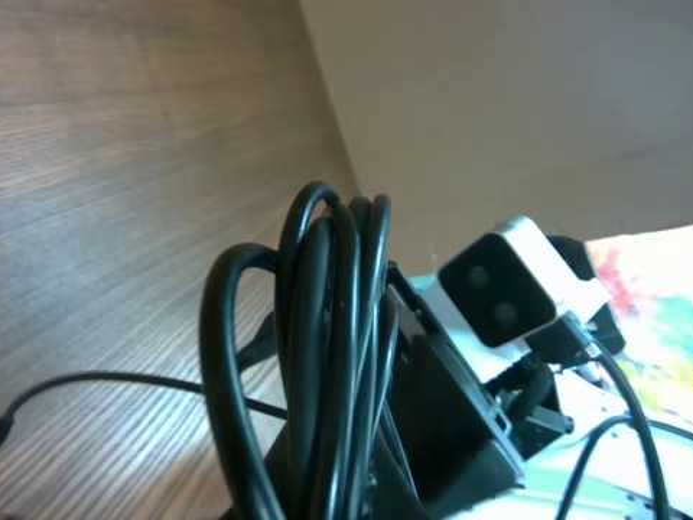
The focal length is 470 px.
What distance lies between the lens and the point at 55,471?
0.270 m

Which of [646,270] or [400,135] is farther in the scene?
[646,270]

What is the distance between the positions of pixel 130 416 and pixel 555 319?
290 mm

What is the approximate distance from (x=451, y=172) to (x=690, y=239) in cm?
197.0

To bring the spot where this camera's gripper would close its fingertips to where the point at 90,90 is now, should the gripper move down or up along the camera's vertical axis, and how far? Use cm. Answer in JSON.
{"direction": "up", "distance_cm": 16.1}

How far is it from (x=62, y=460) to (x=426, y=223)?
0.721 meters

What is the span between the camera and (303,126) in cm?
70.2

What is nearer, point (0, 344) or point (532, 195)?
point (0, 344)

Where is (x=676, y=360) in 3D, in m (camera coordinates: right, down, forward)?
(1.694, 0.516, 2.426)

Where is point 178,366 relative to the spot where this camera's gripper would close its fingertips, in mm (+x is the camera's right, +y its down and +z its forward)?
(-134, 53, 283)

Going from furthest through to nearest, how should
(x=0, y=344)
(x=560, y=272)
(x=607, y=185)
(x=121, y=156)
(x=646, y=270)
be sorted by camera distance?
(x=646, y=270) → (x=607, y=185) → (x=121, y=156) → (x=0, y=344) → (x=560, y=272)

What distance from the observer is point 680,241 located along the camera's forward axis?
2.222 meters

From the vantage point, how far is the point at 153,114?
1.326 ft

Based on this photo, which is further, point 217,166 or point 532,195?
point 532,195

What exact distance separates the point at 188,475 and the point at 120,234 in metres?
0.197

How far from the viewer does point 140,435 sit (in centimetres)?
33.1

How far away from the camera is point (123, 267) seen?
1.131 ft

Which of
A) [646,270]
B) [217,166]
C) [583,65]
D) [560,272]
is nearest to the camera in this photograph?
[560,272]

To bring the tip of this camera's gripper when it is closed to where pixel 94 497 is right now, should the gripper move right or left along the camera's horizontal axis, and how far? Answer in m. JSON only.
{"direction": "left", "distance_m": 0.157}

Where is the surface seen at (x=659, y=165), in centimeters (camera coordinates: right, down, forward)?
(50.1, -15.2, 75.8)

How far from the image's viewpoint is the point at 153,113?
1.328ft

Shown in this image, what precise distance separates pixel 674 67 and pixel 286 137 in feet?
1.923

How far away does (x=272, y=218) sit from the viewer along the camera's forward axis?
56.4cm

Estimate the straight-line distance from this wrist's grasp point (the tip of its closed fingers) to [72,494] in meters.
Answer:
0.267

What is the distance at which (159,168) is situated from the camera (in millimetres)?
400

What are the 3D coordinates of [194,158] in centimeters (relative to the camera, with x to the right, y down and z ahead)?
(-14.6, -9.8, 44.5)

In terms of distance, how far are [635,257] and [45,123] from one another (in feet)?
8.423
